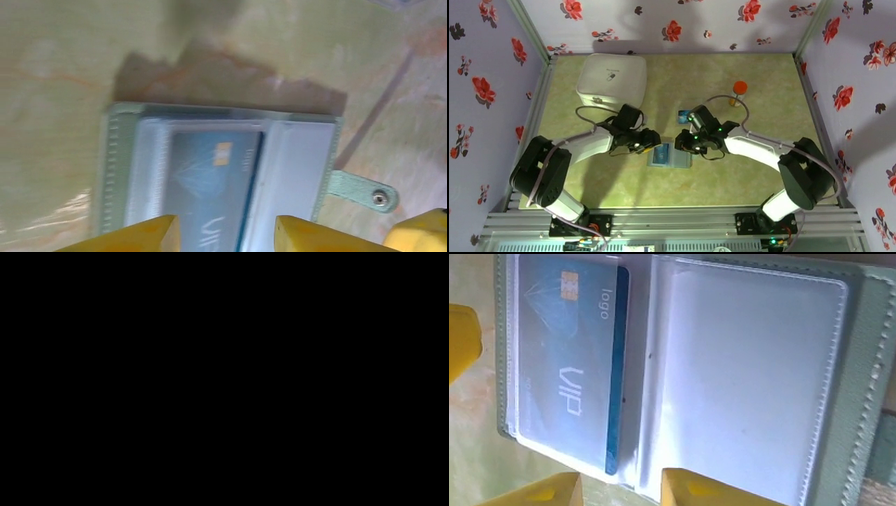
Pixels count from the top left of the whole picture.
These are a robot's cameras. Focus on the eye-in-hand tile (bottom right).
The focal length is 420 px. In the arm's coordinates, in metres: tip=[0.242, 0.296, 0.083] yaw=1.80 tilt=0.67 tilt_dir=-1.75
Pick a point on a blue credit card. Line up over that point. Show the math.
Blue credit card: pixel (572, 362)
Where the gripper would land: (727, 405)
Offset right in the image ≈ -0.063 m
Offset up in the image ≈ 0.007 m
Image right, in the arm's axes = (cos(yaw), sin(yaw)) = (cos(1.80), sin(1.80)) = (-0.227, 0.974)
Image up, in the arm's axes = (-sin(yaw), cos(yaw)) = (-0.974, -0.227)
Move = offset right × image right + offset up × image up = -0.063 × (-0.227, 0.974) + 0.007 × (-0.974, -0.227) = (0.007, -0.063) m
Goal = tip + move = (0.242, 0.296) + (0.007, -0.063) = (0.249, 0.233) m
Length of the move = √(0.007² + (-0.063)²) = 0.063 m
Lined up before moving (within 0.02 m)? 0.063 ≥ 0.02, so no
